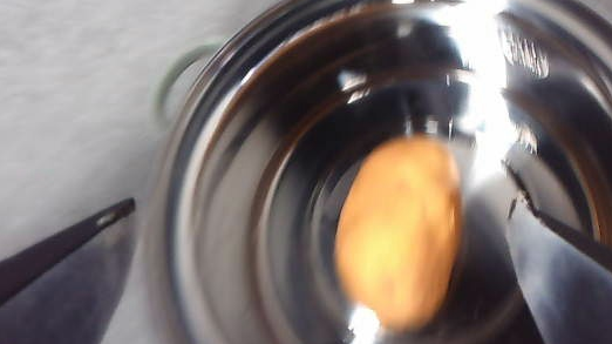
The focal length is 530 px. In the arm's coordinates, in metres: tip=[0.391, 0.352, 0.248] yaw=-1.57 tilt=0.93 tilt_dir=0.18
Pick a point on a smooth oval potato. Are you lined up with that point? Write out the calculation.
Smooth oval potato: at (399, 231)
Spot straight below the gripper: (390, 311)
Error right in the picture: about 0.007 m
Error up in the picture: about 0.032 m
Picture right, in the arm's axes = (cos(yaw), sin(yaw)) = (cos(-1.57), sin(-1.57)) = (0.001, -1.000)
Picture up, in the arm's axes = (-sin(yaw), cos(yaw)) = (1.000, 0.001)
Move = error right * picture right + error up * picture up = 0.007 * (0.001, -1.000) + 0.032 * (1.000, 0.001) = (0.032, -0.007) m
New position = tip + move = (0.391, 0.352) + (0.032, -0.007) = (0.423, 0.345) m
Length of the move = sqrt(0.032^2 + (-0.007)^2) = 0.033 m
Lined up (within 0.02 m)? 0.033 >= 0.02, so no
